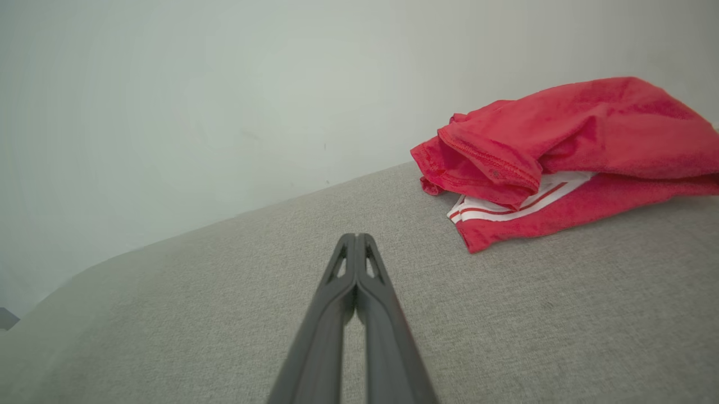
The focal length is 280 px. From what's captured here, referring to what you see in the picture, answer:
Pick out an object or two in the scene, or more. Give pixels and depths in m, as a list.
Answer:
- garment (561, 152): 0.199 m

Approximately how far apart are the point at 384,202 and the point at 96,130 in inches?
28.40

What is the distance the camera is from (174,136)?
0.632m

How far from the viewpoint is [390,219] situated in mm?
290

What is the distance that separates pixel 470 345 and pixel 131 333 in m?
0.319

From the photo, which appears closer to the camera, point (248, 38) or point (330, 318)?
point (330, 318)

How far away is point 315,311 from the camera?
69 millimetres

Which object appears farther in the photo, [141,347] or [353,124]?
[353,124]

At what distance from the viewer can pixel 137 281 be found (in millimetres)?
369

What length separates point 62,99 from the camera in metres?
0.578

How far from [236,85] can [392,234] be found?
52.0 centimetres

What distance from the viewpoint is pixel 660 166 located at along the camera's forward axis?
0.177m

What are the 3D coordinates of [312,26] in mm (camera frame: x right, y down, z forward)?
(-93, -352, 542)

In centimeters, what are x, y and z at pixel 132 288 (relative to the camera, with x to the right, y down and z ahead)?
(-30.1, 11.4, 35.7)

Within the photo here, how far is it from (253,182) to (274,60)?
0.965ft

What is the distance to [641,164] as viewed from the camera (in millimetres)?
180

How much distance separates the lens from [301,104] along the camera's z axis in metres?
0.615

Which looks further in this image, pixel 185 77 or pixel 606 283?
pixel 185 77
